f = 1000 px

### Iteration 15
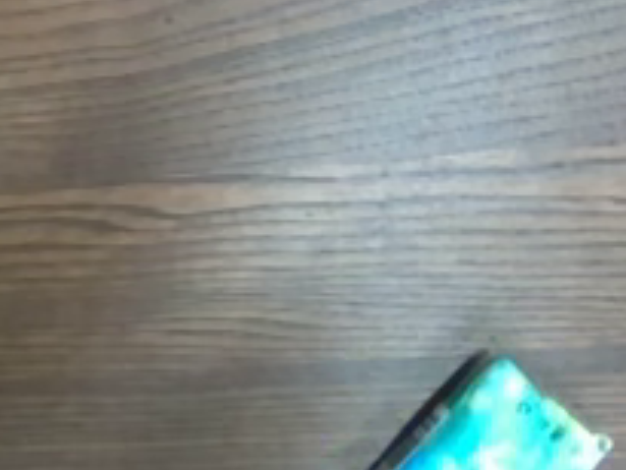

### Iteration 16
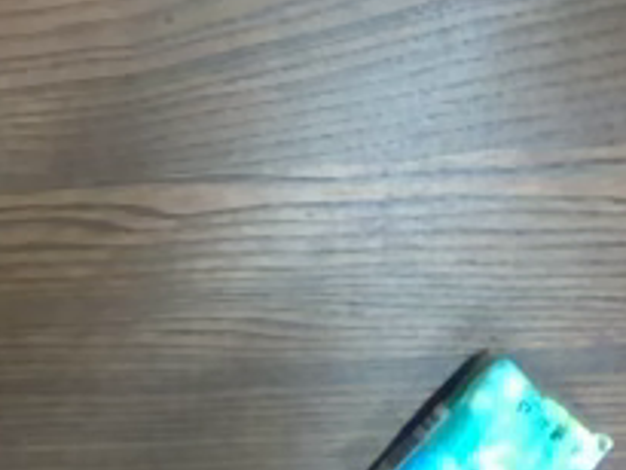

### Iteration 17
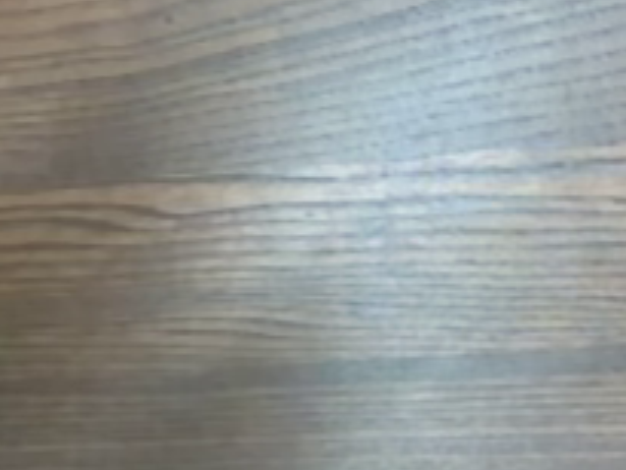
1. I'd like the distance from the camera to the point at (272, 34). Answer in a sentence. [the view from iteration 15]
The range from the camera to the point at (272, 34) is 37.0 centimetres.
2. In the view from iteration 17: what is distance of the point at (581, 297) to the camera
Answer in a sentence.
In camera coordinates, the point at (581, 297) has a depth of 37.9 centimetres.
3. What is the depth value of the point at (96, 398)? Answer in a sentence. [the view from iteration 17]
The photo places the point at (96, 398) at a depth of 36.5 centimetres.
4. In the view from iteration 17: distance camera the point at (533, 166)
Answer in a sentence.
The z-distance from the camera to the point at (533, 166) is 37.7 centimetres.
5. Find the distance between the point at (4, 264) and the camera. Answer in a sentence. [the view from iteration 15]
The z-distance from the camera to the point at (4, 264) is 36.3 centimetres.
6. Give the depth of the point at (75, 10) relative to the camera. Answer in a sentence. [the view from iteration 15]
Looking through the camera, the point at (75, 10) is about 36.4 centimetres away.
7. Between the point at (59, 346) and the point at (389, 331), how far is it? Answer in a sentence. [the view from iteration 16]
In the real scene, the point at (389, 331) and the point at (59, 346) are separated by 12.3 centimetres, point to point.
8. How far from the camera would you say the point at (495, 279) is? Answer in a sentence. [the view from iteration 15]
Looking through the camera, the point at (495, 279) is about 37.6 centimetres away.
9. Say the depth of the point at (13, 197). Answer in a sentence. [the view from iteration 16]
The distance from the camera to the point at (13, 197) is 36.3 centimetres.
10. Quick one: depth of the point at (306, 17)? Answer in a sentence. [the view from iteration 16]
The point at (306, 17) appears at a camera distance of 37.0 centimetres.
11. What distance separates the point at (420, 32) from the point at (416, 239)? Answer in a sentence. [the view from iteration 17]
Between the point at (420, 32) and the point at (416, 239), the distance is 7.4 centimetres.
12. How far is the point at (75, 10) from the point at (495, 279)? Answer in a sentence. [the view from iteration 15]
The distance separating the point at (75, 10) and the point at (495, 279) is roughly 18.3 centimetres.
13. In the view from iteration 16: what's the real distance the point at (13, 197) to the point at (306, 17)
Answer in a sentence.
The distance separating the point at (13, 197) and the point at (306, 17) is roughly 12.6 centimetres.
